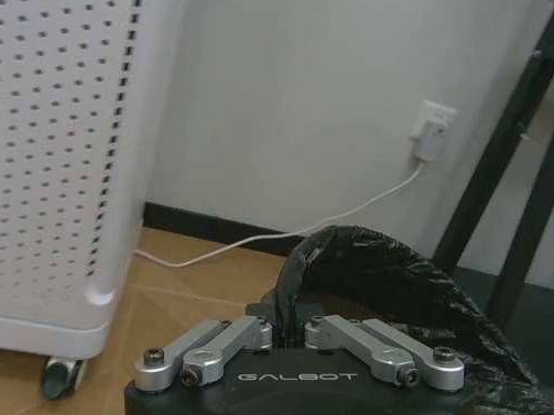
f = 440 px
(1) Of the spot at pixel 271,85 and the spot at pixel 11,270, which is a longer way from the camera?
Solution: The farther one is the spot at pixel 271,85.
(2) Which is more close to camera, the spot at pixel 11,239 or the spot at pixel 122,351?
Solution: That would be the spot at pixel 11,239.
(3) For this photo, is the spot at pixel 147,236 or the spot at pixel 12,134 closer to the camera?
Solution: That would be the spot at pixel 12,134.
(4) Guess how far the spot at pixel 531,314 is from the lens.
Solution: Maybe 38 inches.
